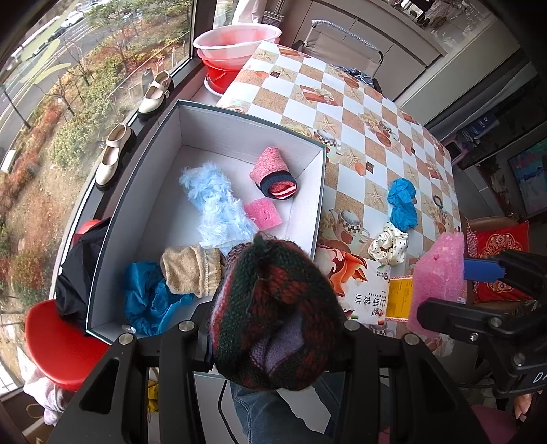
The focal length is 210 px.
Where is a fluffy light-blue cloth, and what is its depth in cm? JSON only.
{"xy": [225, 227], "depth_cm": 21.7}
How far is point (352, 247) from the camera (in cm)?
34.0
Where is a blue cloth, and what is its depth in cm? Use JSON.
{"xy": [150, 306], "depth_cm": 20.2}
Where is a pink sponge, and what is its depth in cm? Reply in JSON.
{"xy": [261, 211], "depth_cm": 28.6}
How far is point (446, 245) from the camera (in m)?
0.10
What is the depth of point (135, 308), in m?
0.18
